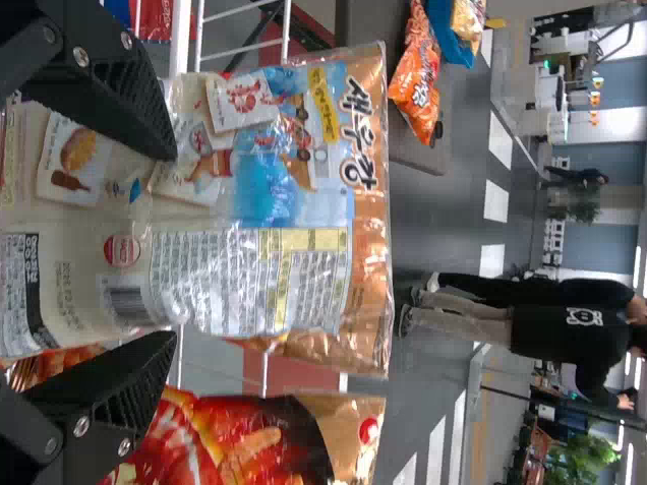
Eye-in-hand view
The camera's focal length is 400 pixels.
Input: How far is point column 65, row 257 from where the picture was taken?
A) 17.4 cm
B) 10.5 cm
C) 6.4 cm
Output: A
Input: Kindly provide the distance between the orange-red bag at column 263, row 446 and the beige bag at column 294, row 275.
A) 14.8 cm
B) 8.9 cm
Output: B
Input: What's the range from the camera to the orange-red bag at column 263, row 446?
A) 11.5 cm
B) 19.6 cm
Output: B
Input: What depth does the camera see the beige bag at column 294, row 275 at?
A) 25.2 cm
B) 17.8 cm
Output: B
Input: Is point column 482, row 234 nearer the camera than point column 234, row 277 is?
A) Yes
B) No
Output: B
Input: Who's closer to the camera, point column 103, row 69 or point column 322, row 247?
A) point column 103, row 69
B) point column 322, row 247
Output: A
Input: Work out how far point column 32, row 207 is from the camera's viewpoint.
A) 33.4 cm
B) 9.2 cm
C) 17.6 cm
Output: C
Input: Estimate the camera's range to point column 193, row 471.
A) 83.0 cm
B) 18.6 cm
C) 39.3 cm
Output: B
